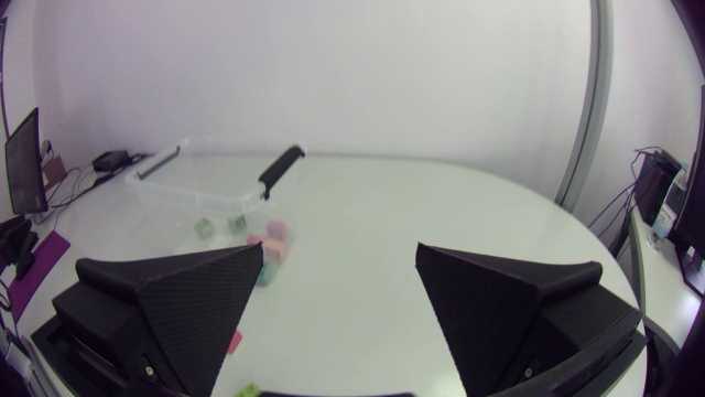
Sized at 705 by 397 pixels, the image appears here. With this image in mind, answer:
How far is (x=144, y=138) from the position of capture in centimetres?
83.1

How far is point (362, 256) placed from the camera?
0.413 meters

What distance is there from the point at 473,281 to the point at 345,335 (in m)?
0.284

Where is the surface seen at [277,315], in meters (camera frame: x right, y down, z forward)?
(-0.092, 0.184, 0.312)

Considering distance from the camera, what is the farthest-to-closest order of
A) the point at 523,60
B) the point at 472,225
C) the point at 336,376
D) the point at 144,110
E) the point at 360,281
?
the point at 144,110
the point at 523,60
the point at 472,225
the point at 360,281
the point at 336,376

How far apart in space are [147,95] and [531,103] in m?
1.385

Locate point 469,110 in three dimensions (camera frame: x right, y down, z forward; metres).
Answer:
(0.374, -0.220, 0.647)

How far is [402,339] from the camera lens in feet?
0.911

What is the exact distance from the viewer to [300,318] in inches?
12.24

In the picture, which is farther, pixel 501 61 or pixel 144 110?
pixel 144 110

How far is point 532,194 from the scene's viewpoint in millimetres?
554

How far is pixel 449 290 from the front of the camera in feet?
0.240

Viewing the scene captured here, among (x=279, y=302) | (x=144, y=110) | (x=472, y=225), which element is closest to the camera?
(x=279, y=302)

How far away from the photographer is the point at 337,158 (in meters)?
0.757

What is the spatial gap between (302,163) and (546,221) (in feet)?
2.260

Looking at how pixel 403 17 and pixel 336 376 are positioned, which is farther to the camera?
pixel 403 17

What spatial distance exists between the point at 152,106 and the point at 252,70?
49.8 centimetres

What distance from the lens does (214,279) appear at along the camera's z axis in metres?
0.063

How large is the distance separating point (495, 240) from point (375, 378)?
347mm

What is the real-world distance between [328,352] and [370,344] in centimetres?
5.4

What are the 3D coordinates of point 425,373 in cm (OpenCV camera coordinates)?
(10.1, 22.8, 22.9)

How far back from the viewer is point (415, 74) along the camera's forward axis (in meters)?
0.620

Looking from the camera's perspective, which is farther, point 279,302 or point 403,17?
point 403,17
